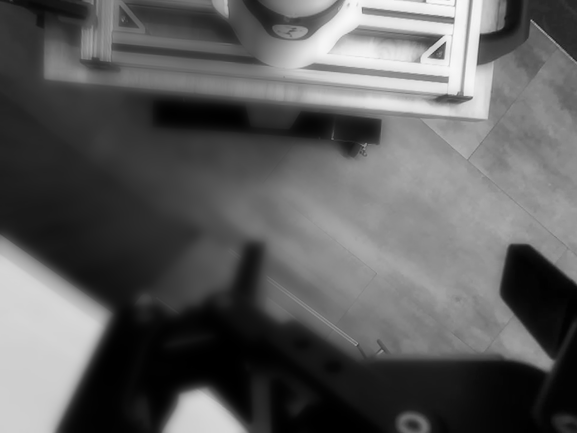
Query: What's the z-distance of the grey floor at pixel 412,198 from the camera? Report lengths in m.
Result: 1.39
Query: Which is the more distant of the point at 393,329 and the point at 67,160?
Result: point at 393,329
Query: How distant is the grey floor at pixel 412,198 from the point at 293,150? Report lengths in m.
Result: 0.41
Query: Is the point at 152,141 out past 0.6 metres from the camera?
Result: yes
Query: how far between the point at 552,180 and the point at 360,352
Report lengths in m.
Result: 0.84
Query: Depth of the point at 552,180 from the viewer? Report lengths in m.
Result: 1.41
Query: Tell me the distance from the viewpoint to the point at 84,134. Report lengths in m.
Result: 1.30
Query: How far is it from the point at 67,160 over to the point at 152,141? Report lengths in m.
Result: 0.27
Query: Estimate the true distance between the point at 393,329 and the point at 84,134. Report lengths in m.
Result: 1.13
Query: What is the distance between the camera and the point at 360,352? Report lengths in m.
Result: 1.39
